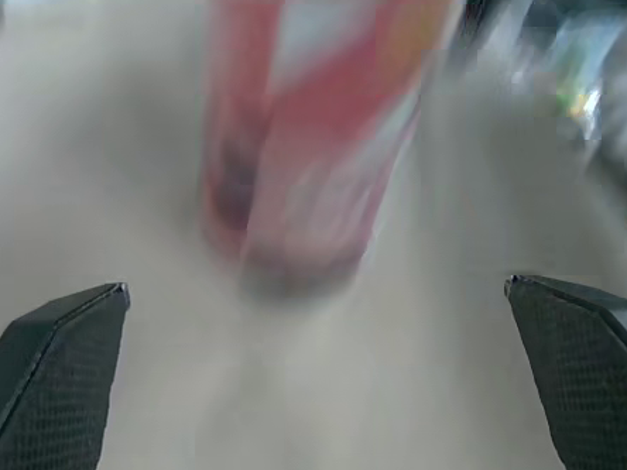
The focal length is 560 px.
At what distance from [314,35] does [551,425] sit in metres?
0.092

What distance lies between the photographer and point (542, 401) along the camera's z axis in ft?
0.308

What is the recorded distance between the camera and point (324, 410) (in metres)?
0.151

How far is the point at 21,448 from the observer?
0.197ft

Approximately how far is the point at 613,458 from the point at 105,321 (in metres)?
0.078

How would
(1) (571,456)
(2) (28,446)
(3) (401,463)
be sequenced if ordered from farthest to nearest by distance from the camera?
(3) (401,463) → (1) (571,456) → (2) (28,446)

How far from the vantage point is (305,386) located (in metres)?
0.156

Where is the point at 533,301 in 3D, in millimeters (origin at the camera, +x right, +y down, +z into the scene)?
(39, 12, 99)

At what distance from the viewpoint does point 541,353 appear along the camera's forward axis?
0.094m

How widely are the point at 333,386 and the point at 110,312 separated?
81mm

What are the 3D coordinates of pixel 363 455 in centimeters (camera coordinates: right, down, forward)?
(1.3, 5.7, 14.2)

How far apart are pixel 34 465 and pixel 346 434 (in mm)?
98

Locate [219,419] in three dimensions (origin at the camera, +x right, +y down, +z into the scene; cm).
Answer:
(-2.5, 4.9, 14.3)

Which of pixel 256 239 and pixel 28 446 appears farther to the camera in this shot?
pixel 256 239

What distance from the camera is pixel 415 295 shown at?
0.628 ft

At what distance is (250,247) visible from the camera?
0.592 ft

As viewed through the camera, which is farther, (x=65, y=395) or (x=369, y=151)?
(x=369, y=151)

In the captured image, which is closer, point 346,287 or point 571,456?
point 571,456

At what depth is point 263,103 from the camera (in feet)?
0.462

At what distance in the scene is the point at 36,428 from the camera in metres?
0.063

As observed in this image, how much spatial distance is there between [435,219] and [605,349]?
0.516 feet

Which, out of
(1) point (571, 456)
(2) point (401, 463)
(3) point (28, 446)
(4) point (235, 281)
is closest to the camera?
(3) point (28, 446)

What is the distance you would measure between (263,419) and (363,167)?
7.4 cm
